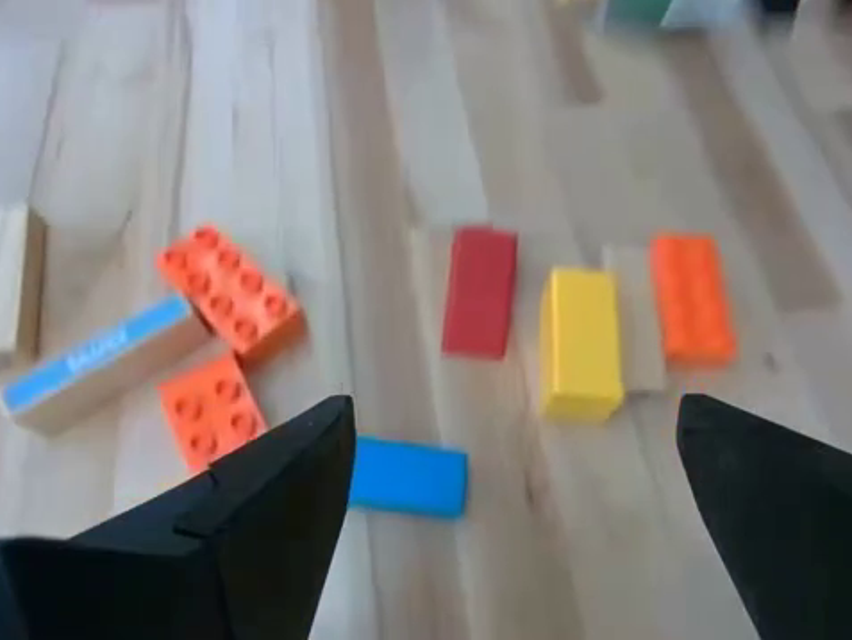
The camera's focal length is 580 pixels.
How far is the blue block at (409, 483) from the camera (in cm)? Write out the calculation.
Actual size ≈ 2.7 cm
Opposite edges: (406, 514), (415, 443)
Size in the image = √((415 - 406)² + (514 - 443)²) = 72 px
Depth = focal length × actual size / size in the image = 580 × 2.7 / 72 = 21.8 cm
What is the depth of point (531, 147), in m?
0.332
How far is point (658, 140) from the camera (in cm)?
34.5
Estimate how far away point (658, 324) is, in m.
0.271
